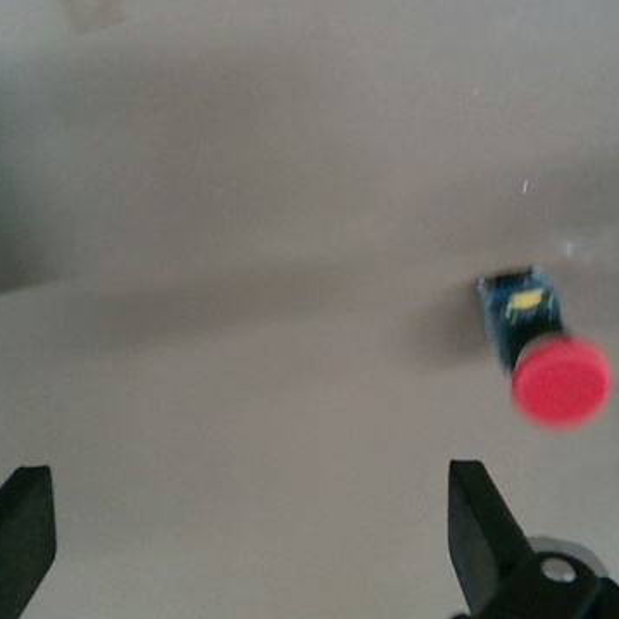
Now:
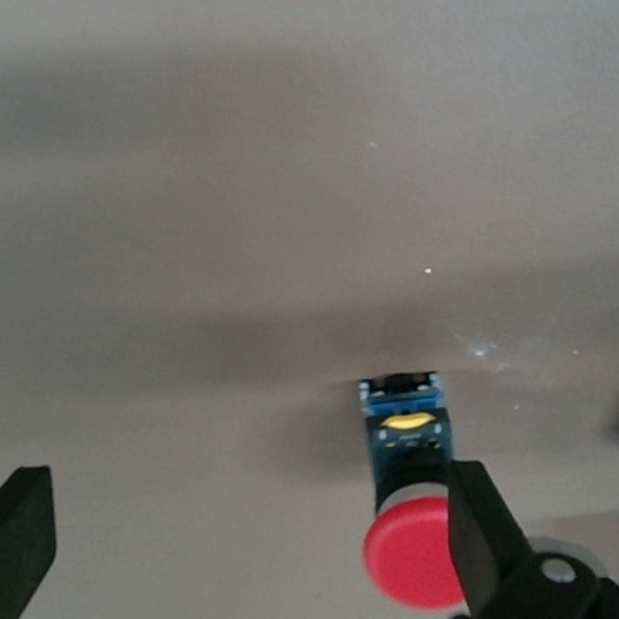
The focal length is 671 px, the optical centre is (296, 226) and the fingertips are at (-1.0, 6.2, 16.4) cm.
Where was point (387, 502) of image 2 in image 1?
[522, 354]
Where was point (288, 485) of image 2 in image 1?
[423, 371]
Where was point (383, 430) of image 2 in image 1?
[507, 309]
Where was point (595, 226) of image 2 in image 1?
out of view
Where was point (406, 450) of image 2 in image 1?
[525, 325]
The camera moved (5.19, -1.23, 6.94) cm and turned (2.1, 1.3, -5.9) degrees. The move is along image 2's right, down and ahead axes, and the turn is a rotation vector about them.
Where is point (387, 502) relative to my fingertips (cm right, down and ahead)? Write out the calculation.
Match in image 1: (522, 354)
Lens distortion: small
Without the rotation = (522, 354) rotated by (-2.1, -1.3, 5.9) degrees = (491, 401)
Parallax in x = 491 − 387 = 104 px
Pixels from centre = 491 − 296 = 195 px
Depth = (focal length × move right − pixels from centre × move ahead) ÷ parallax = (671 × 5.19 − 195 × 6.94) ÷ 104 = (3482.49 − 1353.3) ÷ 104 = 2129.19 ÷ 104 = 20.5 cm
Right of the camera = (x − centre x) × depth ÷ focal length = (387 − 296) × 20.5 ÷ 671 = 2.8 cm
Down from the camera = (y − centre y) × depth ÷ focal length = (502 − 226) × 20.5 ÷ 671 = 8.4 cm
From the fingertips = (right, down, depth) − fingertips = (2.8, 8.4, 20.5) − (-1.0, 6.2, 16.4) = (3.8, 2.2, 4.1) cm
Would the fingertips close on that exact spot? no
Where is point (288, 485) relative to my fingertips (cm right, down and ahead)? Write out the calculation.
Match in image 1: (423, 371)
Lens distortion: small
Without the rotation = (423, 371) rotated by (-2.1, -1.3, 5.9) degrees = (391, 408)
Parallax in x = 391 − 288 = 103 px
Pixels from centre = 391 − 296 = 95 px
Depth = (focal length × move right − pixels from centre × move ahead) ÷ parallax = (671 × 5.19 − 95 × 6.94) ÷ 103 = (3482.49 − 659.3) ÷ 103 = 2823.19 ÷ 103 = 27.4 cm
Right of the camera = (x − centre x) × depth ÷ focal length = (288 − 296) × 27.4 ÷ 671 = -0.3 cm
Down from the camera = (y − centre y) × depth ÷ focal length = (485 − 226) × 27.4 ÷ 671 = 10.6 cm
From the fingertips = (right, down, depth) − fingertips = (-0.3, 10.6, 27.4) − (-1.0, 6.2, 16.4) = (0.7, 4.4, 11.0) cm
Would the fingertips close on that exact spot? no
